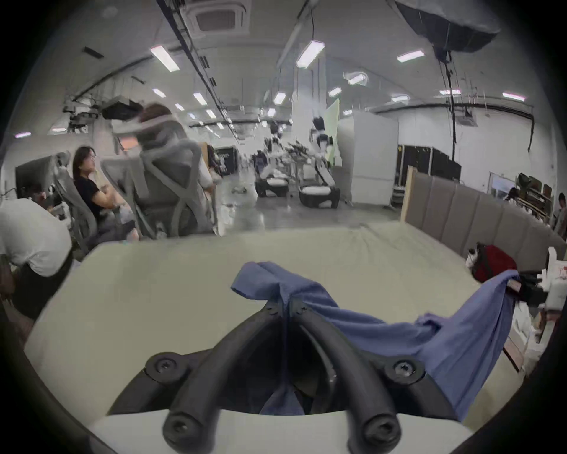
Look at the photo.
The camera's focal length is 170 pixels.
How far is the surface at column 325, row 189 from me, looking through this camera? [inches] 106.3
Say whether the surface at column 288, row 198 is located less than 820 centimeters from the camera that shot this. Yes
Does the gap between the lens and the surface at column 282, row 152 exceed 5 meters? No
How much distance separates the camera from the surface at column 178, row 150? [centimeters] 52.4
